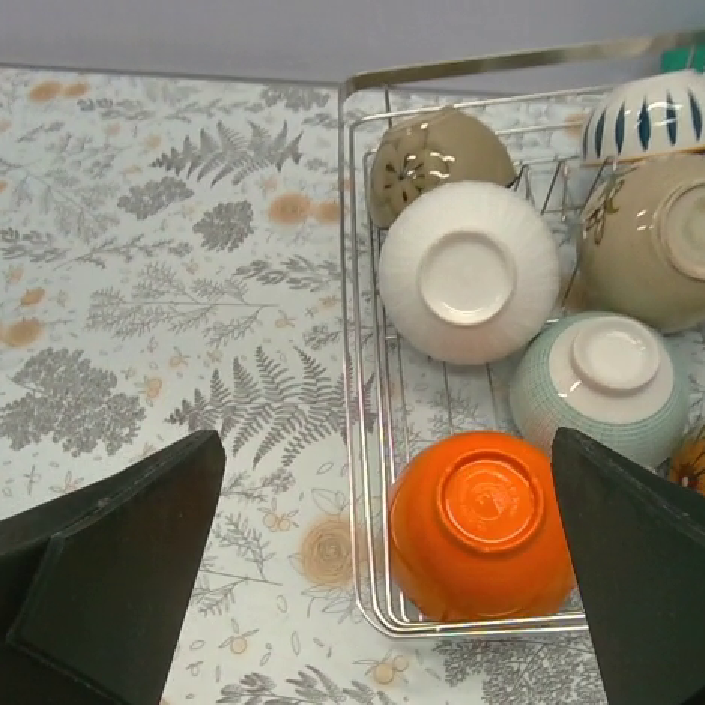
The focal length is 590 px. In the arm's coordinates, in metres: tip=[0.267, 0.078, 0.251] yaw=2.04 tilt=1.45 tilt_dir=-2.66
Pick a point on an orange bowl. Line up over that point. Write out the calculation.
Orange bowl: at (478, 549)
Spot straight below the gripper: (426, 598)
Offset right in the image ≈ 0.027 m
Offset up in the image ≈ 0.016 m
Image right, in the arm's axes = (cos(yaw), sin(yaw)) = (cos(2.04), sin(2.04)) = (-0.452, 0.892)
Image up, in the arm's axes = (-sin(yaw), cos(yaw)) = (-0.892, -0.452)
Move = offset right × image right + offset up × image up = 0.027 × (-0.452, 0.892) + 0.016 × (-0.892, -0.452) = (-0.026, 0.017) m
Goal = tip + move = (0.267, 0.078) + (-0.026, 0.017) = (0.241, 0.095) m
Length of the move = √((-0.026)² + 0.017²) = 0.031 m
Lined up before the move (within 0.02 m)? 0.031 ≥ 0.02, so no
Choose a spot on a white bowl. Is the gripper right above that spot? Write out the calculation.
White bowl: at (469, 278)
Spot straight below the gripper: (426, 598)
Offset right in the image ≈ 0.033 m
Offset up in the image ≈ 0.157 m
Image right, in the arm's axes = (cos(yaw), sin(yaw)) = (cos(2.04), sin(2.04)) = (-0.452, 0.892)
Image up, in the arm's axes = (-sin(yaw), cos(yaw)) = (-0.892, -0.452)
Move = offset right × image right + offset up × image up = 0.033 × (-0.452, 0.892) + 0.157 × (-0.892, -0.452) = (-0.155, -0.042) m
Goal = tip + move = (0.267, 0.078) + (-0.155, -0.042) = (0.112, 0.036) m
Length of the move = √((-0.155)² + (-0.042)²) = 0.161 m
Lined up (within 0.02 m)? 0.161 ≥ 0.02, so no
